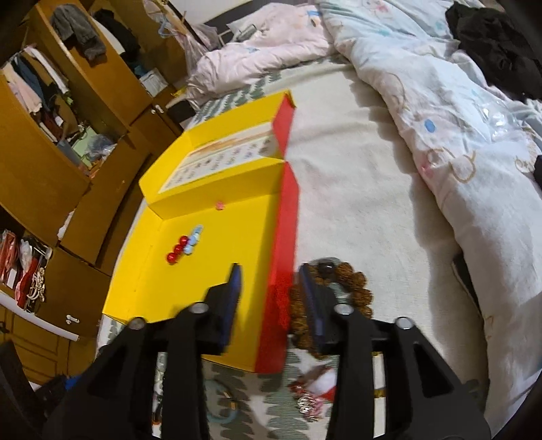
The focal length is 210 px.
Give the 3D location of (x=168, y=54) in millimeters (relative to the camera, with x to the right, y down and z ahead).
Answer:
(-822, -1361, 1203)

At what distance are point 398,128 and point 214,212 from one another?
1.142 ft

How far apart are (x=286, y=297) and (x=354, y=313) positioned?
135 millimetres

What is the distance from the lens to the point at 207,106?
789 mm

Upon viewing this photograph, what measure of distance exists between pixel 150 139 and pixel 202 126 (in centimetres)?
109.8

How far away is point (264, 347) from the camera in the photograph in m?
0.14

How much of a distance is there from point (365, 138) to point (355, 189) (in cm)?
11.1

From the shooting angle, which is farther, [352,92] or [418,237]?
[352,92]

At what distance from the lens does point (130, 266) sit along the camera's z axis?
347 mm

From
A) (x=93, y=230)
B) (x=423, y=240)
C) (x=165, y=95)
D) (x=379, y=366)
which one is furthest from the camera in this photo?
(x=165, y=95)

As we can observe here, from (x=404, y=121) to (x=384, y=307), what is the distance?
261 millimetres

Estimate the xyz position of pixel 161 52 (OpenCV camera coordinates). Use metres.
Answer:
(-0.896, -1.395, 1.175)

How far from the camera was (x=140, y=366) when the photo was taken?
45mm

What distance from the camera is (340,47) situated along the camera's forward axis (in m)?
0.50

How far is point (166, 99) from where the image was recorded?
4.753 ft

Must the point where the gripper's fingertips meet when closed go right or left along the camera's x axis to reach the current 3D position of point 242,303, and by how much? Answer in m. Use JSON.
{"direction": "left", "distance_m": 0.032}

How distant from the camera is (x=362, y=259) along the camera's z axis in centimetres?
21.3

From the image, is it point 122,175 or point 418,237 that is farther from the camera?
point 122,175

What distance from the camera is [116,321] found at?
322 millimetres

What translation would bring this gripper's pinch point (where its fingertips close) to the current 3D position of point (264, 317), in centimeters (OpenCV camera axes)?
(-0.3, 4.5, 2.9)

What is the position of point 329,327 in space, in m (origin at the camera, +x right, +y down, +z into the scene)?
(0.023, 0.041, 0.069)

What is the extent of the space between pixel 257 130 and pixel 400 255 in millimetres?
363

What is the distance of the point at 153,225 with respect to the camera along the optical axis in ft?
1.38

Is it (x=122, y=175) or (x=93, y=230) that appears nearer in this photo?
(x=93, y=230)

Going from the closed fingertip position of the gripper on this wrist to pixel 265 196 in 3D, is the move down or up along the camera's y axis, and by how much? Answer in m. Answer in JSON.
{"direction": "up", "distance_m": 0.072}

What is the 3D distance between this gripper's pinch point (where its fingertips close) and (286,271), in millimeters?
85

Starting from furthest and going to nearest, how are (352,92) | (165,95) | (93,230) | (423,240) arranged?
(165,95) > (93,230) > (352,92) > (423,240)
